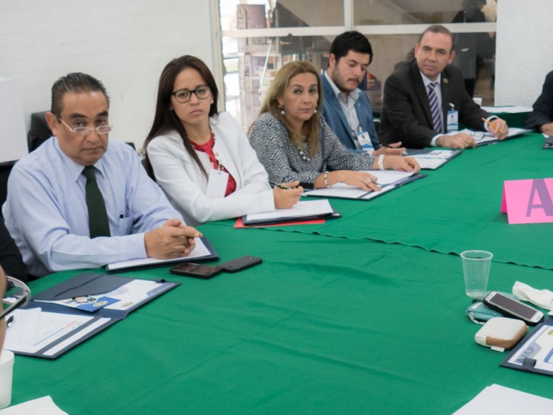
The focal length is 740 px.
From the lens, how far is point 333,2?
7.51 m

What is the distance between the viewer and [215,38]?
26.7 feet

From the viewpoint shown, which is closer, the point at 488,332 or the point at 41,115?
the point at 488,332

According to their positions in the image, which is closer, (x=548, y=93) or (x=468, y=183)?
(x=468, y=183)

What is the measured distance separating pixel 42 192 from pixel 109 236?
29 centimetres

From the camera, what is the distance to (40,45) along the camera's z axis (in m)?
6.45

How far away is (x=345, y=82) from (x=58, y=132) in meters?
2.03

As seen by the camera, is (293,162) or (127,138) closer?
(293,162)

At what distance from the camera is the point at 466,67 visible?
679 centimetres

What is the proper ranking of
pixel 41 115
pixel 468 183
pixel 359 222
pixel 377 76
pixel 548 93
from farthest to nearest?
pixel 377 76, pixel 41 115, pixel 548 93, pixel 468 183, pixel 359 222

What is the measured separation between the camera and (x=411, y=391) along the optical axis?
1467mm

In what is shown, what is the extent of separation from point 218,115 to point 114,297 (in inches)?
59.4

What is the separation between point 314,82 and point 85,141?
1.27m

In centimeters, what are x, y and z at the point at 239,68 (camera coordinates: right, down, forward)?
(-41, -154, 828)

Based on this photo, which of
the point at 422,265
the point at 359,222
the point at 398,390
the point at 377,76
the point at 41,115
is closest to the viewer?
the point at 398,390

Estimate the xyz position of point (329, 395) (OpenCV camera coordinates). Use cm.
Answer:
(11, 38, 147)

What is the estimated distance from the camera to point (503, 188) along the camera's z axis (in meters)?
2.91

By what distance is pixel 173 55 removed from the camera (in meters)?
7.71

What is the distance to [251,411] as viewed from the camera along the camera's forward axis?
142cm

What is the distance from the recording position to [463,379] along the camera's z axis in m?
1.50

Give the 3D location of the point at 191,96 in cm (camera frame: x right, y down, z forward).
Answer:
(-35, -46, 310)

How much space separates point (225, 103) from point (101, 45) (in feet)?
5.63

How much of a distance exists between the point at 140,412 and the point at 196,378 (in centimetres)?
16
